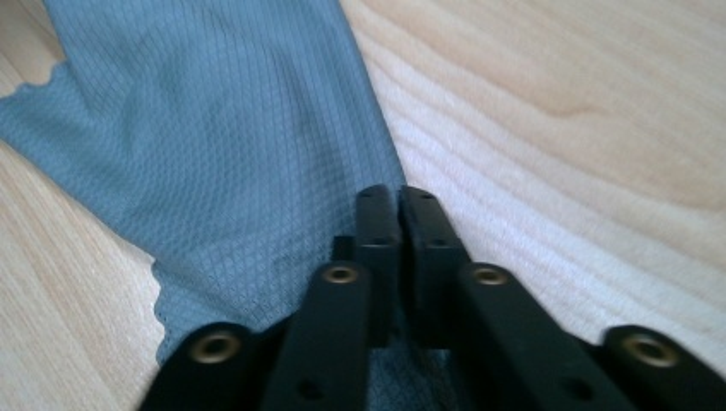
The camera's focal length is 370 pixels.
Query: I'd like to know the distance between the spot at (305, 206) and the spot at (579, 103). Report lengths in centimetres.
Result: 10.4 cm
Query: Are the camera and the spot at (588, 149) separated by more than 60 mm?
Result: Yes
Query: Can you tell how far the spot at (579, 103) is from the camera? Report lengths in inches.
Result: Roughly 5.2 in.
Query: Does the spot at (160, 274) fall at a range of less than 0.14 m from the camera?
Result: Yes
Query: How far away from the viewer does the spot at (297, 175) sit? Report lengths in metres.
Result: The depth is 0.109 m.
